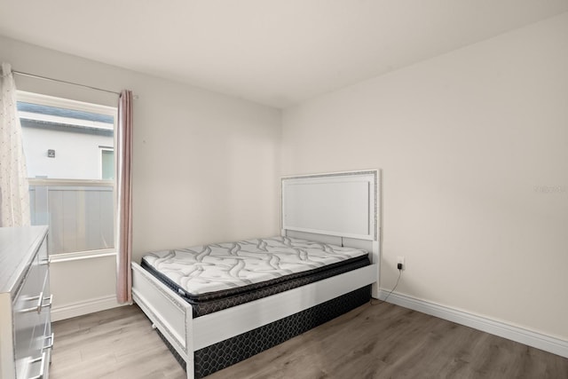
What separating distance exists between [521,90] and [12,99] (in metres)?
4.05

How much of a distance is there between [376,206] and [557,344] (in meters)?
1.68

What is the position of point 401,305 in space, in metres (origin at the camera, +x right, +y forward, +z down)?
(1.20, 2.87, 1.18)

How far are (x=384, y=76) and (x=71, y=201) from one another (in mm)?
3451

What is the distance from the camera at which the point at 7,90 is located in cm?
226

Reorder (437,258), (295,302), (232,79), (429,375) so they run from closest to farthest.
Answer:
(429,375) → (295,302) → (437,258) → (232,79)

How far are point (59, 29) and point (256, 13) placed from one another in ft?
5.19

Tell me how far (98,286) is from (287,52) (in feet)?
9.48

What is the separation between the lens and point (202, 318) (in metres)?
1.71

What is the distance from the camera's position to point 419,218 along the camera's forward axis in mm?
2766

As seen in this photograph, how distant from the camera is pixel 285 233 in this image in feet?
13.6

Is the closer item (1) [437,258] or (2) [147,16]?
(2) [147,16]

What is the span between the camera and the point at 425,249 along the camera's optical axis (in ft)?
8.93

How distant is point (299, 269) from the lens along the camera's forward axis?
7.74 ft

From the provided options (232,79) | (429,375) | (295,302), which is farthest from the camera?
(232,79)

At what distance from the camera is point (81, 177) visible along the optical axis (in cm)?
278

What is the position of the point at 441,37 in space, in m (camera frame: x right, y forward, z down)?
(1.30, 2.33, -1.25)

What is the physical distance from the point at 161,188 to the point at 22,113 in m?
1.34

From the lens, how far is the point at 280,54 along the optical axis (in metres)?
2.63

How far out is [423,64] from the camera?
2734 mm

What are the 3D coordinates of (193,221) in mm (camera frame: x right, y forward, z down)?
(-1075, 3357, 381)

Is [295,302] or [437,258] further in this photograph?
[437,258]

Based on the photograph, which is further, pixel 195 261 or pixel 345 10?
pixel 195 261
